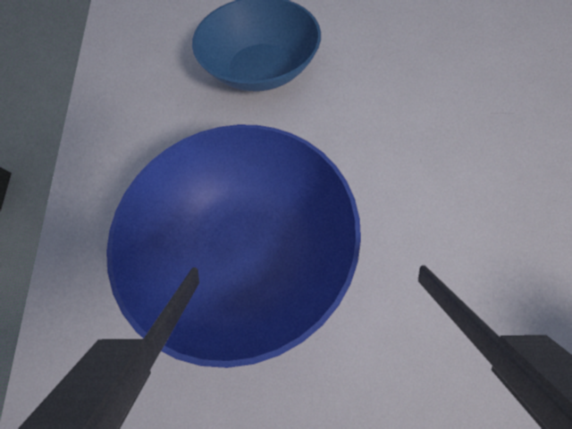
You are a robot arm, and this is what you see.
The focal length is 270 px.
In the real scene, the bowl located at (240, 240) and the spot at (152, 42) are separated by 26.5 centimeters, point to point.
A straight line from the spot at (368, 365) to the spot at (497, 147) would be 21.3 centimeters long.
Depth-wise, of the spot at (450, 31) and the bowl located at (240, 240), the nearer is the bowl located at (240, 240).
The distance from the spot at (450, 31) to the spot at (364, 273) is 28.9 centimeters.
